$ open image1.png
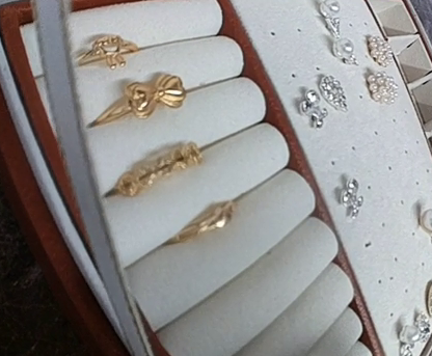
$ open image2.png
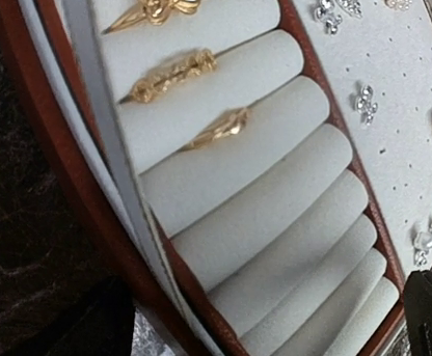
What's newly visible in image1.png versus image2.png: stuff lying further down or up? up
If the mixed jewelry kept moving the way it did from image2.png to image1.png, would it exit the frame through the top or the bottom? the bottom
